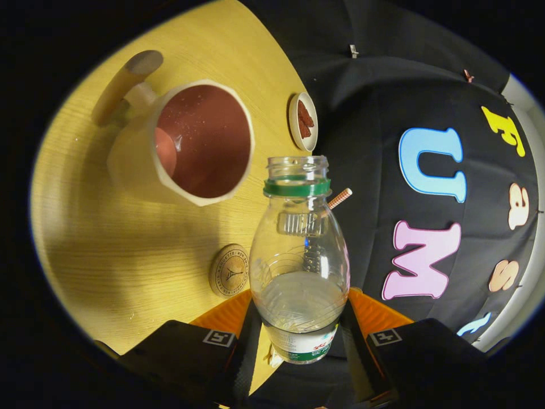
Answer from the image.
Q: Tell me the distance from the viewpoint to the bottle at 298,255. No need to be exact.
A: 9 centimeters.
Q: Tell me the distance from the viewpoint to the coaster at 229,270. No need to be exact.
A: 25 centimeters.
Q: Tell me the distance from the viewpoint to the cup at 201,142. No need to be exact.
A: 14 centimeters.
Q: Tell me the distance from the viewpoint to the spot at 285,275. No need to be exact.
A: 9 centimeters.
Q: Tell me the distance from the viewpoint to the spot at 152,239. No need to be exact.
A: 15 centimeters.
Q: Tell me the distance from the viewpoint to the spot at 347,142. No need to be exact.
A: 61 centimeters.
